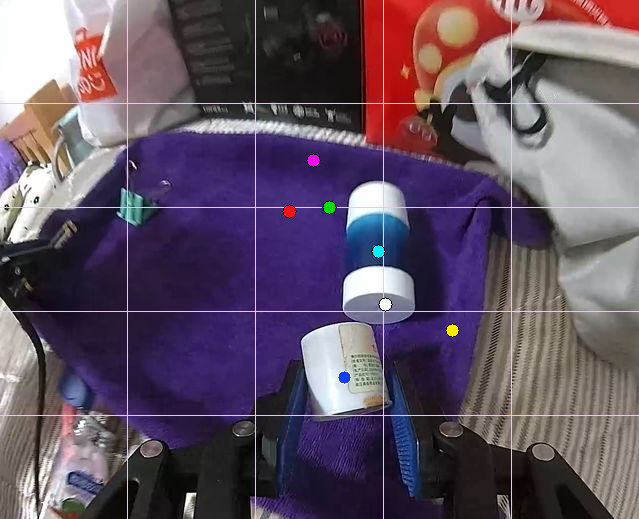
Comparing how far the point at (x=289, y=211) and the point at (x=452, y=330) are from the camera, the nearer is the point at (x=452, y=330).
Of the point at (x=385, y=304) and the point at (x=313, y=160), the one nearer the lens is the point at (x=385, y=304).
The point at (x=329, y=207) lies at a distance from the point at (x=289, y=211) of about 0.028 m.
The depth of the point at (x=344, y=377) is 0.099 m.
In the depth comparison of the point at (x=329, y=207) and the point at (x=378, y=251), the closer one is the point at (x=378, y=251).
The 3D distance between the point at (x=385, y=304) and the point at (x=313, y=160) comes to 0.125 m.
